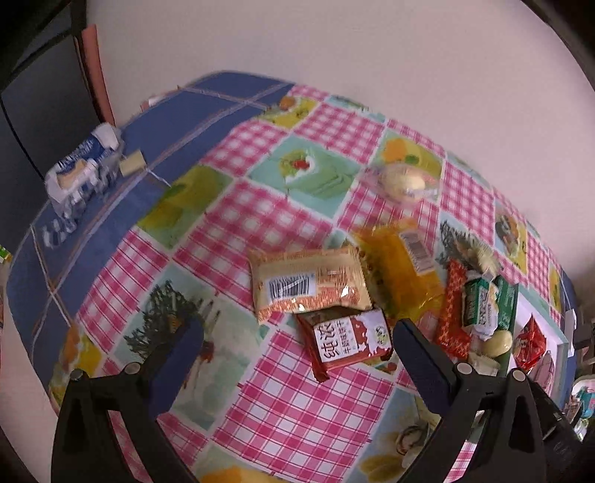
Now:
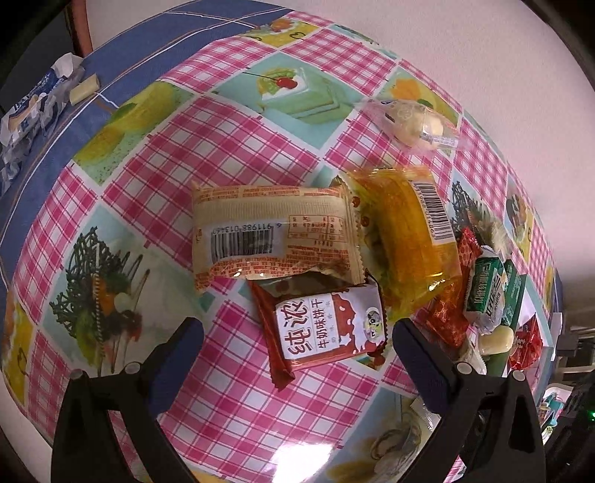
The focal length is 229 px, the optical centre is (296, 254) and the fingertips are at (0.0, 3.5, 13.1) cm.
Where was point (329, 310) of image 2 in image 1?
[348, 327]
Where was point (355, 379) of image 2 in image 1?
[375, 382]
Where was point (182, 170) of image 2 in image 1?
[236, 240]
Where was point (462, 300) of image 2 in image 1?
[459, 318]
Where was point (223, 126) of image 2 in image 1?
[261, 206]
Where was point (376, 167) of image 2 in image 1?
[375, 224]
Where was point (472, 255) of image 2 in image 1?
[461, 281]
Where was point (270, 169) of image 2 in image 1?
[300, 237]
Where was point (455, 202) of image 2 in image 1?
[443, 239]
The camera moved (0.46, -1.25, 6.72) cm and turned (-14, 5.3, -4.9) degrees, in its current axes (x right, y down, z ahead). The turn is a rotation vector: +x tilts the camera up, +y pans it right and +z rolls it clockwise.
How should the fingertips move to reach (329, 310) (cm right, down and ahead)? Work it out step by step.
In image 1: (348, 327)
Lens distortion: too large to triangulate
Depth by eye ≈ 11.9 cm
Right of the camera = (x − centre x) × depth / focal length = (329 − 296) × 11.9 / 229 = 1.7 cm
Down from the camera = (y − centre y) × depth / focal length = (310 − 254) × 11.9 / 229 = 2.9 cm
Offset = (right, down, depth) − fingertips = (1.7, 2.9, 11.9) − (0.0, 3.5, 13.1) = (1.7, -0.6, -1.2) cm
Between the fingers? yes
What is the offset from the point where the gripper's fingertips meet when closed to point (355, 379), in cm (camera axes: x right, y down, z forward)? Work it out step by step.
In image 1: (375, 382)
Lens distortion: too large to triangulate
Depth by eye ≈ 14.0 cm
Right of the camera ≈ 4.1 cm
Down from the camera ≈ 8.8 cm
Offset = (right, down, depth) − fingertips = (4.1, 8.8, 14.0) − (0.0, 3.5, 13.1) = (4.1, 5.3, 0.9) cm
Between the fingers? no
